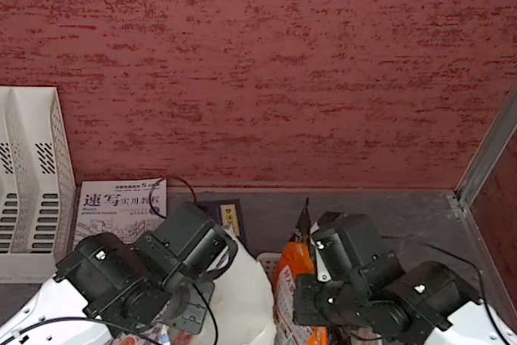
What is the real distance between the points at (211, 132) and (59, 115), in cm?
31.1
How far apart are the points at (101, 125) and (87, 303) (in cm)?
75.0
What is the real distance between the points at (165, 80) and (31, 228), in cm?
41.8
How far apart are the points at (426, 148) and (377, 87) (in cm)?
21.4
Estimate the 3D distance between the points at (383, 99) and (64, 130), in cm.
64.2
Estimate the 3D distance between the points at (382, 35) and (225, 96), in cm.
30.2
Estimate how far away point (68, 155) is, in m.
1.149
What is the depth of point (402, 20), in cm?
95.7
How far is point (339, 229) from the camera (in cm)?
58.1
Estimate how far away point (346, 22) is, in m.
0.957
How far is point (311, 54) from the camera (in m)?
1.006
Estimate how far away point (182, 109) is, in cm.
110.0
